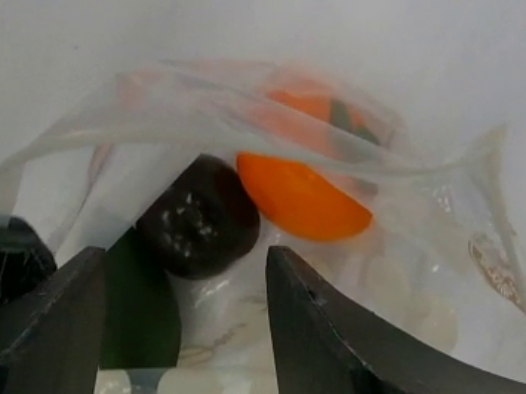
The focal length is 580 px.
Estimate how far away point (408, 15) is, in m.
0.343
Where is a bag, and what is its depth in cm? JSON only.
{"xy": [458, 296], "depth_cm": 31.6}
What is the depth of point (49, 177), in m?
0.369
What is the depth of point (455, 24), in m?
0.337
